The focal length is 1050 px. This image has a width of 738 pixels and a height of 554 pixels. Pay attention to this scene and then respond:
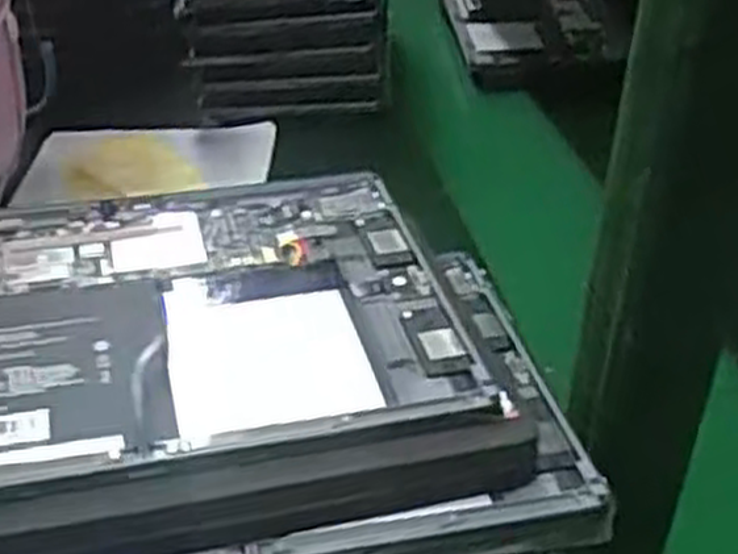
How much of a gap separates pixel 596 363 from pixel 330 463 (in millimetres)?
150

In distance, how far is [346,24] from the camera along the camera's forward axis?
0.95m

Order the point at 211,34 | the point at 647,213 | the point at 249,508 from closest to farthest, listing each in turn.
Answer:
the point at 249,508 < the point at 647,213 < the point at 211,34

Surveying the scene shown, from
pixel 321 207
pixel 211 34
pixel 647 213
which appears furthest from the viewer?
pixel 211 34

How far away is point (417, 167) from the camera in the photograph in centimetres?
103.8

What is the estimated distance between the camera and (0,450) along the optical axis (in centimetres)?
35.1

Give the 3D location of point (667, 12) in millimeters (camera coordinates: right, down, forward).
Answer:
(104, -92, 369)

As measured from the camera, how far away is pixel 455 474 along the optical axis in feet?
1.21

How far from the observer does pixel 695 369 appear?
45.9cm

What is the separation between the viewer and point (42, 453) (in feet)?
1.15

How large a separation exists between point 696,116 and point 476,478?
0.491 feet

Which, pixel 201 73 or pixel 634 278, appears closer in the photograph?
pixel 634 278

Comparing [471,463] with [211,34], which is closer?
[471,463]

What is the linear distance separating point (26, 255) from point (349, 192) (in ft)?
0.49

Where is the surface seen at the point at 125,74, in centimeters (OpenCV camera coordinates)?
(-23.6, -19.6, 100.8)

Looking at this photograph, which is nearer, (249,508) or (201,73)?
(249,508)

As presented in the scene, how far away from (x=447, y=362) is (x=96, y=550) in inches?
5.66

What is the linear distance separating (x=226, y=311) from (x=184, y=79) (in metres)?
0.59

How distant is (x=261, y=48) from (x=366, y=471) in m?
0.67

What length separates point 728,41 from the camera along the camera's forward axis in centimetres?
35.7

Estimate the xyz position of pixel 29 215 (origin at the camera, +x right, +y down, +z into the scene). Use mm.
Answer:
(-151, -28, 460)

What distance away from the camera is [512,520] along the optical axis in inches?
14.48

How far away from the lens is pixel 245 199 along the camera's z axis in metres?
0.48
